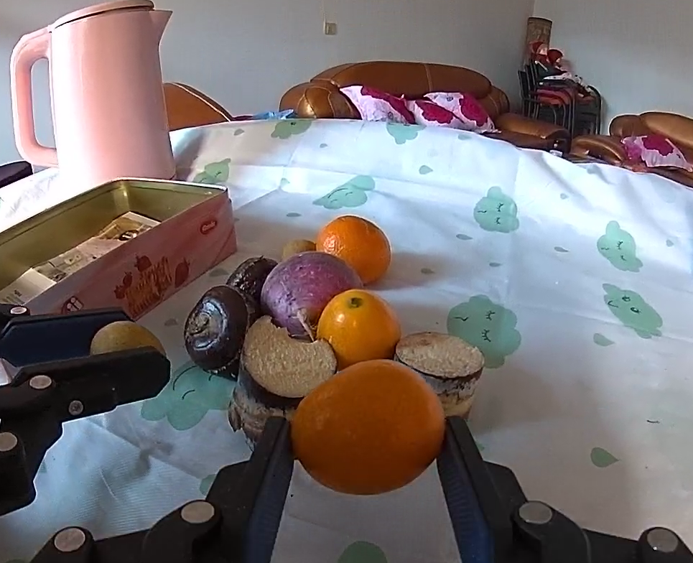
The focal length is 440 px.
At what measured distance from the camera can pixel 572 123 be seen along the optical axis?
3382 millimetres

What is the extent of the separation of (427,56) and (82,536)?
3767mm

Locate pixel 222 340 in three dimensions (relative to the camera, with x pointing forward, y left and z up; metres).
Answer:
(0.194, 0.056, -0.026)

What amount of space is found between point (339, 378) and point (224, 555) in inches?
2.13

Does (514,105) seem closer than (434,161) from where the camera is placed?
No

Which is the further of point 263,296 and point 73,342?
point 263,296

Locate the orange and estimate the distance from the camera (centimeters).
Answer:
[368,427], 9.8 centimeters

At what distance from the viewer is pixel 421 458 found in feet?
0.319

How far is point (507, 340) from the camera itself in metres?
0.230

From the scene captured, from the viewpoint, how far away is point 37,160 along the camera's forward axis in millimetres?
413

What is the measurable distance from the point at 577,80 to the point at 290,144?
4018mm

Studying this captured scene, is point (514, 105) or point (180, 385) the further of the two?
point (514, 105)

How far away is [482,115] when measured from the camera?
9.743 feet

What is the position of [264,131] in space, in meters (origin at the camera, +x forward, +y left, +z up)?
(0.502, 0.098, 0.180)

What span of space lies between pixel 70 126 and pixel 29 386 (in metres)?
0.403

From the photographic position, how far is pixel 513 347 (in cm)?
22.4

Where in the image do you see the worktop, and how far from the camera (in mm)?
(609, 395), 189 mm

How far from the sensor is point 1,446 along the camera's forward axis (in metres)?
0.074

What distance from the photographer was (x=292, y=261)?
0.211 m
